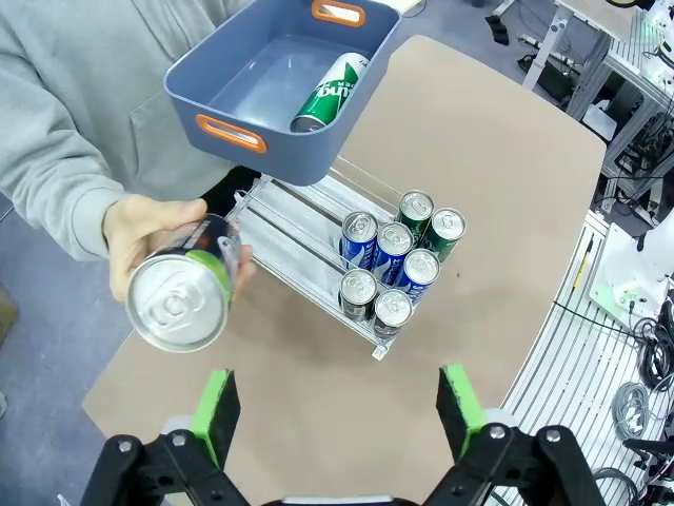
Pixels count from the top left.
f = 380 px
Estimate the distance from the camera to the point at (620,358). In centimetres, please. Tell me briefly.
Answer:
Somewhere near 71.5 cm.
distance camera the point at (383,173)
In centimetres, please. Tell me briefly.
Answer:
It's roughly 73.0 cm from the lens.
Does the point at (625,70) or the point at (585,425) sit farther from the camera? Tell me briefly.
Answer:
I'd go with the point at (625,70).
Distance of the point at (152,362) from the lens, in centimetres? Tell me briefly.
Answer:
The camera is 59.5 cm from the point at (152,362).
